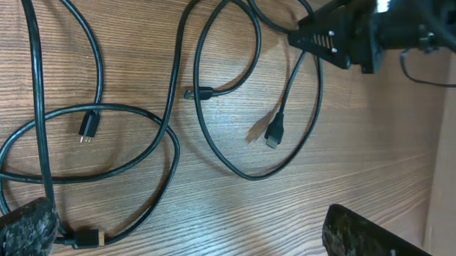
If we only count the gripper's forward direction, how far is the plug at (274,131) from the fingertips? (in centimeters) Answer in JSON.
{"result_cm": 24.9}
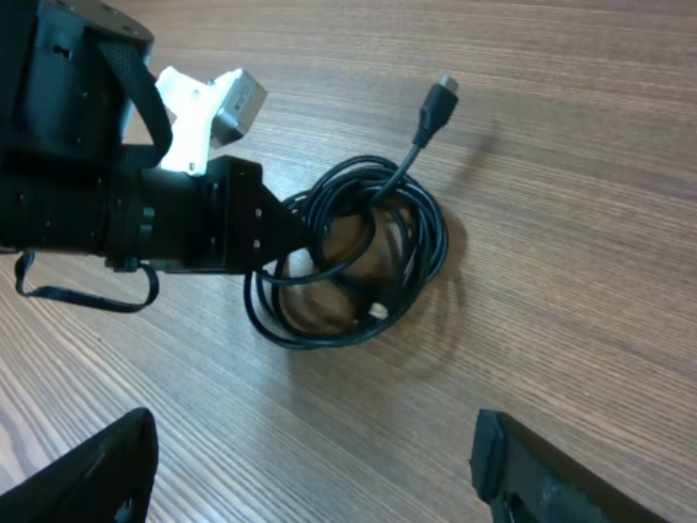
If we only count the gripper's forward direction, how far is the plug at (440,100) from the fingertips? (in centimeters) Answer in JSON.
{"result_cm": 25.7}
